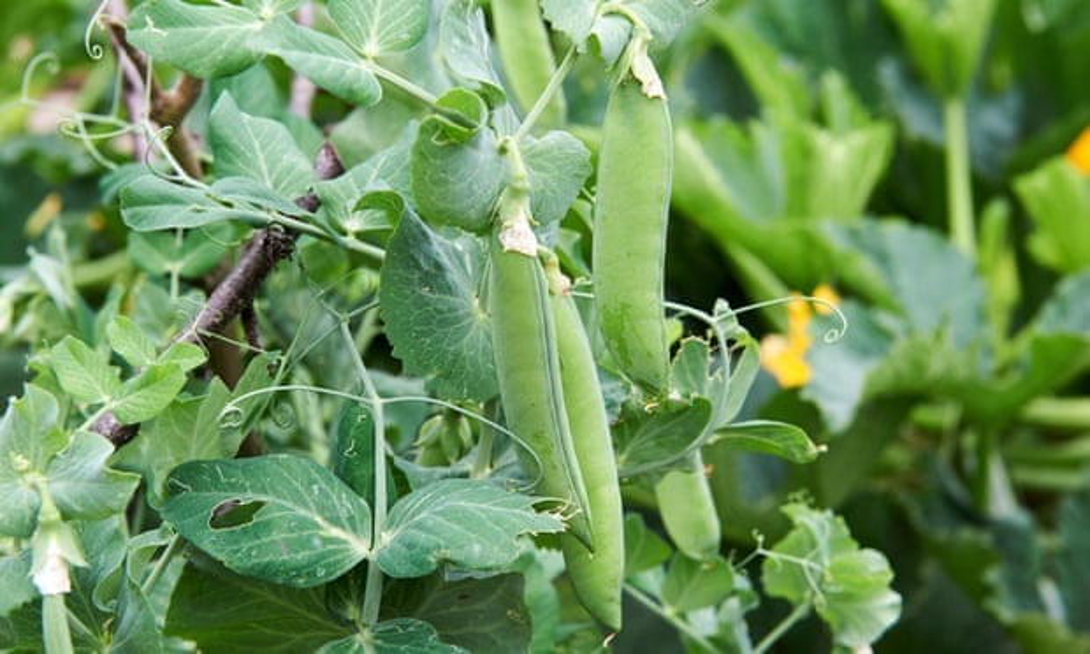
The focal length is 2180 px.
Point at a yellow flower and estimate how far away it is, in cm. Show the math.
Position in the image: (797, 340)
Edge pixels: (776, 380), (821, 285)
Size in pixels = sqrt((821 - 776)**2 + (380 - 285)**2) = 105 px
Actual size ~ 5.3 cm
Distance from the camera = focal length * actual size / size in pixels = 2180 * 5.3 / 105 = 110.0 cm
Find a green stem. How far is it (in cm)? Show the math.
Position in the image: (380, 479)
Edge pixels: (345, 320), (377, 619)
Size in pixels = sqrt((377 - 345)**2 + (619 - 320)**2) = 301 px
Actual size ~ 6.9 cm
Distance from the camera = focal length * actual size / size in pixels = 2180 * 6.9 / 301 = 50.0 cm
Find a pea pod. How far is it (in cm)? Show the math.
Position in the image: (593, 463)
Edge pixels: (554, 259), (614, 628)
Size in pixels = sqrt((614 - 554)**2 + (628 - 259)**2) = 374 px
Actual size ~ 8.6 cm
Distance from the camera = focal length * actual size / size in pixels = 2180 * 8.6 / 374 = 50.1 cm
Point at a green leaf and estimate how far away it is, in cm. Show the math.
Position in the image: (271, 517)
Edge pixels: (171, 493), (370, 542)
Size in pixels = sqrt((370 - 171)**2 + (542 - 493)**2) = 205 px
Actual size ~ 4.7 cm
Distance from the camera = focal length * actual size / size in pixels = 2180 * 4.7 / 205 = 50.0 cm
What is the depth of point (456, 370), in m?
0.52
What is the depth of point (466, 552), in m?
0.47
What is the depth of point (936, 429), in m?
1.17
